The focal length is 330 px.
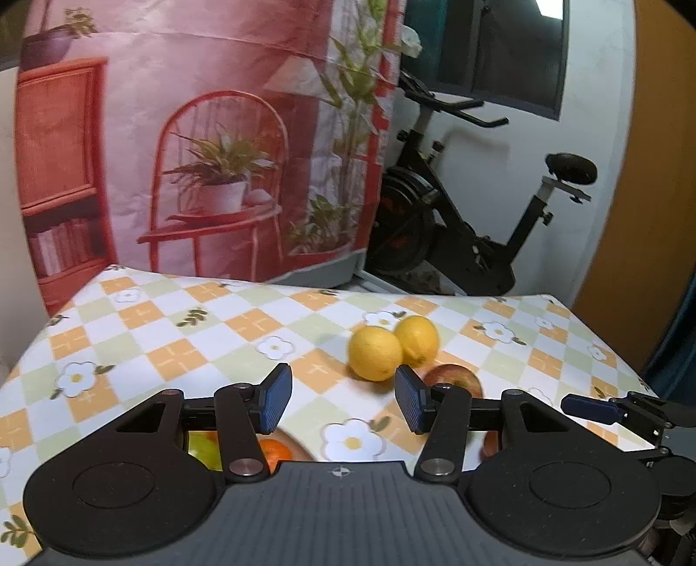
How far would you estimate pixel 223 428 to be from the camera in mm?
77

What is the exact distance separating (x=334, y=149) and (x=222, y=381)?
94.8 centimetres

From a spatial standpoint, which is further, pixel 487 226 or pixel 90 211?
pixel 487 226

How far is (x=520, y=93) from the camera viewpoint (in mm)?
1184

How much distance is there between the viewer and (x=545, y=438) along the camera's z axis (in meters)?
0.060

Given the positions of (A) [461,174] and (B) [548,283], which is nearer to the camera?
(B) [548,283]

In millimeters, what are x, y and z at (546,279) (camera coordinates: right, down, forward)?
(953, -66, 1301)

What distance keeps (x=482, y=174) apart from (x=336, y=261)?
80.9cm

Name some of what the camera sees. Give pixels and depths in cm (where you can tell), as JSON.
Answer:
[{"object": "orange", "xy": [274, 453], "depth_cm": 21.1}, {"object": "exercise bike", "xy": [457, 227]}, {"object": "red apple", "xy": [453, 379]}]

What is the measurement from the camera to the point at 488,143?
1.293 m

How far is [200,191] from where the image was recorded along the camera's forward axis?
0.750 metres

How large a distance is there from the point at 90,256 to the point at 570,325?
1.003m

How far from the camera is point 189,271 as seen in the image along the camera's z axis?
824mm

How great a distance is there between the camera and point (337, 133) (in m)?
1.022

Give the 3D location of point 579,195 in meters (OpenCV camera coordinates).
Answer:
(0.848, -0.350, 0.896)

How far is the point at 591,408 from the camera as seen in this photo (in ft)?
0.611

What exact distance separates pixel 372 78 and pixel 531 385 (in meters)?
1.129
